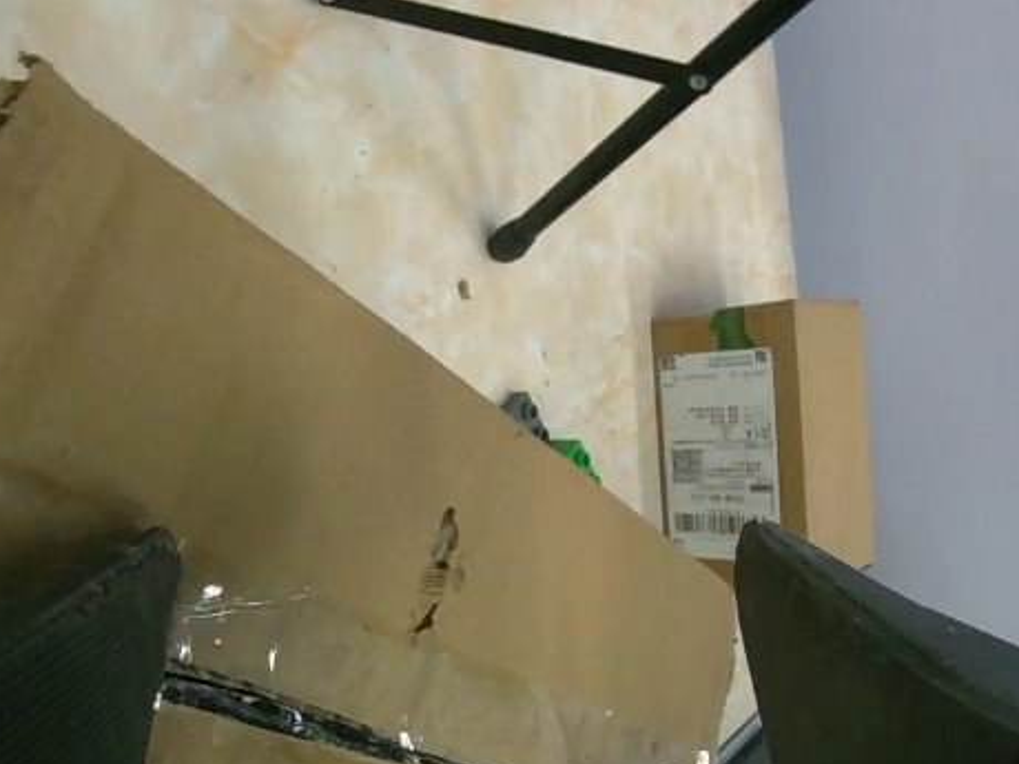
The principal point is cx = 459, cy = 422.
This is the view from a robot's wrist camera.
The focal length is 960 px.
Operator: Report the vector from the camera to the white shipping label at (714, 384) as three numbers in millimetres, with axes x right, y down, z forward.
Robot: (158, -24, 593)
